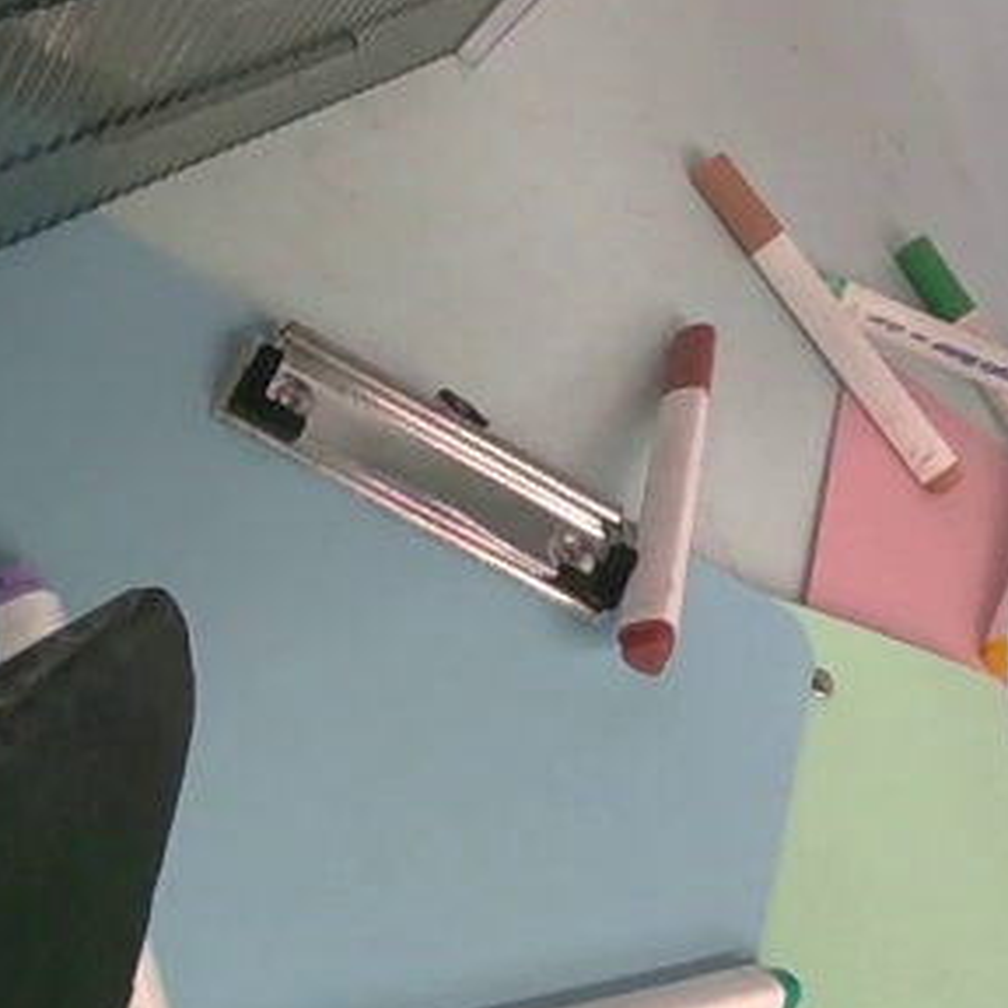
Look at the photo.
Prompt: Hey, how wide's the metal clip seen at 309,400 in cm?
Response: 2.7 centimetres

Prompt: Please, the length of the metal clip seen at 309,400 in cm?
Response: 9.7 centimetres

